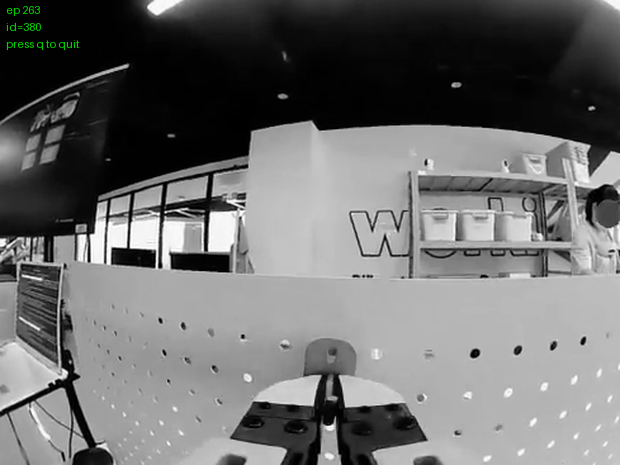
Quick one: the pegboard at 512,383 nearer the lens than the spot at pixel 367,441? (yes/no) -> no
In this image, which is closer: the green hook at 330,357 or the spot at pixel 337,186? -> the green hook at 330,357
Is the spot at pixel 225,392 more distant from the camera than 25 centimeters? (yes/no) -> no
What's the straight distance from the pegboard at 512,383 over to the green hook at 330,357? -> 10.3 centimeters
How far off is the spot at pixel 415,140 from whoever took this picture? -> 251.8 centimeters
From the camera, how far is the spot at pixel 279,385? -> 8.9 centimeters
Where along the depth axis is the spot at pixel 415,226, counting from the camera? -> 185.6 centimeters
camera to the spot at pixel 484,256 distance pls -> 215.1 centimeters
